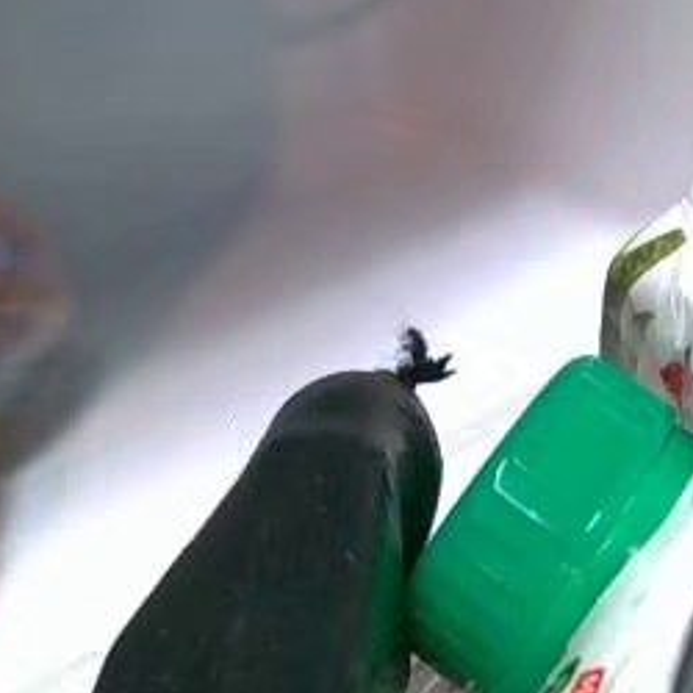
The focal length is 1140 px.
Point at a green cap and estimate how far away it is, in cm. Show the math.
Location: (591, 464)
Opposite edges: (442, 672), (648, 390)
Apparent span = sqrt((648 - 442)^2 + (672 - 390)^2) = 349 px
True span ≈ 2.5 cm
Depth = focal length * true span / apparent span = 1140 * 2.5 / 349 = 8.2 cm
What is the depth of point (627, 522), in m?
0.08
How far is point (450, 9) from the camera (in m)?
0.42
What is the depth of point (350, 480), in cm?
7.1
